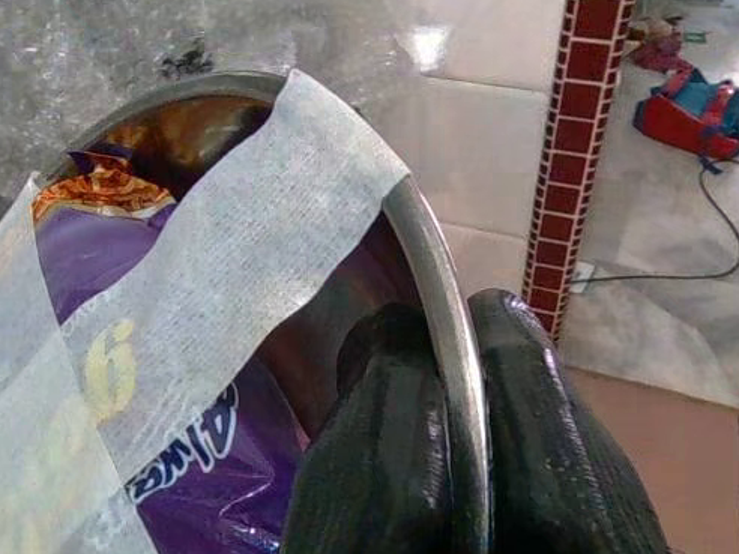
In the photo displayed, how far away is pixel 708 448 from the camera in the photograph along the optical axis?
914 millimetres

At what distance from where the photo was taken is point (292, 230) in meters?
0.097

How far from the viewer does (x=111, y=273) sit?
0.404ft

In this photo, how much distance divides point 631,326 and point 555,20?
1.999 ft

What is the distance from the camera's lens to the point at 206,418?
102 millimetres

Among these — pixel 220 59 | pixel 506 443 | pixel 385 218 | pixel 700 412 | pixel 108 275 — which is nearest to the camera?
pixel 506 443

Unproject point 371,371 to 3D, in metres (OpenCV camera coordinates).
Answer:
(0.000, 0.012, 0.074)

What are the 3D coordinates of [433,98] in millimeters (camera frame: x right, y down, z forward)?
(86, -238, 819)

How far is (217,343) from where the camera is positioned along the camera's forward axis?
0.100 metres

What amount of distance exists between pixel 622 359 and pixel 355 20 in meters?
0.810

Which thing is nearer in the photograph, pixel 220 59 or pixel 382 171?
pixel 382 171

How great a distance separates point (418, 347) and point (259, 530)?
0.044 metres

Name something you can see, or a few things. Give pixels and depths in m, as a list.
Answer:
- bowl [253,89]: 0.122 m

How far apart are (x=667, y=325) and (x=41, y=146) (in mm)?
1069

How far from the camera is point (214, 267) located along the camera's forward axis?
0.339 feet

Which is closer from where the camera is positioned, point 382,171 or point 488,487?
point 488,487

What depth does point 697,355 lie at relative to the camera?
1035 millimetres

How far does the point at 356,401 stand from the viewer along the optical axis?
68 millimetres
